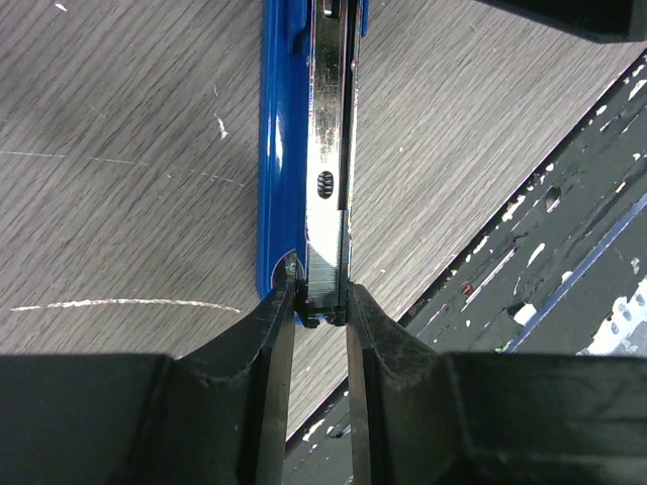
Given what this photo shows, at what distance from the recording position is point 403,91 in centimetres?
15.7

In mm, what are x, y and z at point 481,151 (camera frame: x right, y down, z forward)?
(70, -41, 175)

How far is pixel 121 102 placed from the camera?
0.131 metres

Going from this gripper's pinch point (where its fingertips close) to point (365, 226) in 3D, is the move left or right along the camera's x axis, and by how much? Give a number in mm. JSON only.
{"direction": "right", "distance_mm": 20}

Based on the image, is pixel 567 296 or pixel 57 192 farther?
pixel 567 296

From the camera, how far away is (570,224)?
0.661 feet

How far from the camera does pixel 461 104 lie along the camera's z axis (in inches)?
6.53

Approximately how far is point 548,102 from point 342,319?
5.39 inches

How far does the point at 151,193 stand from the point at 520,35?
0.162 m

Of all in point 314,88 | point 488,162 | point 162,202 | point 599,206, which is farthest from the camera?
point 599,206

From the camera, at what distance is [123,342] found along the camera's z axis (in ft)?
0.503

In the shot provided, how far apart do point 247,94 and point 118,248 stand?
72mm

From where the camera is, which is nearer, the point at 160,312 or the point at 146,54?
the point at 146,54

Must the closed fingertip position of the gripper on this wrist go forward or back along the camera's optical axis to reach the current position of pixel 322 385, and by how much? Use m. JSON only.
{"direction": "forward", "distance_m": 0.036}

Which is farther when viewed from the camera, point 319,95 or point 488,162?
point 488,162

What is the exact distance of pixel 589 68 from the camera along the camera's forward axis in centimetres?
17.9

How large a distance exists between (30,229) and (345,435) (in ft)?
0.533

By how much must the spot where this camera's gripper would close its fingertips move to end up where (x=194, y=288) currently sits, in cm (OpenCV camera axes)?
(-4.8, 0.0, 0.6)

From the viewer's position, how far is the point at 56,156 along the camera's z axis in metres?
0.130

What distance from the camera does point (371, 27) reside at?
147 mm

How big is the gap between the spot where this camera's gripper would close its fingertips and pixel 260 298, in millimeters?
27

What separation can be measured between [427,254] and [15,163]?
0.524 ft

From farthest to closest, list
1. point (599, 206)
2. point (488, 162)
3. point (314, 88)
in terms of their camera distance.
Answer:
1. point (599, 206)
2. point (488, 162)
3. point (314, 88)

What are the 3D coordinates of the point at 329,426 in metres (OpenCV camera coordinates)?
(0.003, 0.089, 0.193)

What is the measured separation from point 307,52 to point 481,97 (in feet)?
0.285

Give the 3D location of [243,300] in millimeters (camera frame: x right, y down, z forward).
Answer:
(-33, 23, 163)

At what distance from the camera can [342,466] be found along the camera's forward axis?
7.96 inches
